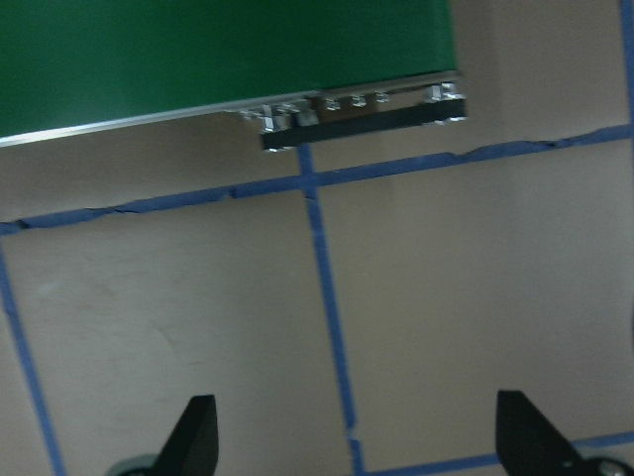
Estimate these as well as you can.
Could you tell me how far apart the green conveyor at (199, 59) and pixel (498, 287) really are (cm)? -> Approximately 26.3 centimeters
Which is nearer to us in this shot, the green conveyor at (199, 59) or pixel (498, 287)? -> The green conveyor at (199, 59)
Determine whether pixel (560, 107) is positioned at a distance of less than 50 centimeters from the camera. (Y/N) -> Y
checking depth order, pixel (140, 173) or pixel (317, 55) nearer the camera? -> Pixel (317, 55)
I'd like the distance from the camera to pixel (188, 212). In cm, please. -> Approximately 34.3 centimeters
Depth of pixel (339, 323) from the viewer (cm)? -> Approximately 35.6 centimeters
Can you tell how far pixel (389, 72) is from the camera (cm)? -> Approximately 26.0 centimeters
